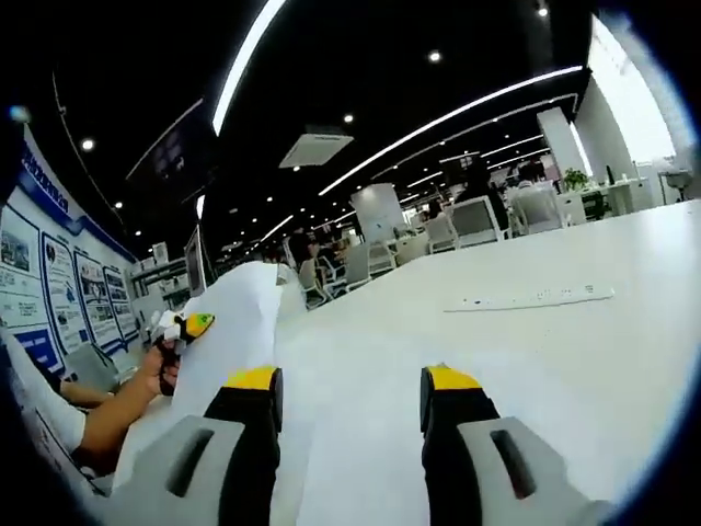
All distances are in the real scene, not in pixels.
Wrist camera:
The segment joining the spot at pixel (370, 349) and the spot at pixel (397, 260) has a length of 327.3 cm.
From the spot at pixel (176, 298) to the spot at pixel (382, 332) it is 517.9 cm.
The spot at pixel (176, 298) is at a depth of 387.8 cm.
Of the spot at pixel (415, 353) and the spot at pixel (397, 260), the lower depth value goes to the spot at pixel (415, 353).
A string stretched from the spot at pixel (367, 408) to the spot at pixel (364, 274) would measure 212.6 cm.
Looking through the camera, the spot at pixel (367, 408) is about 19.8 cm away.
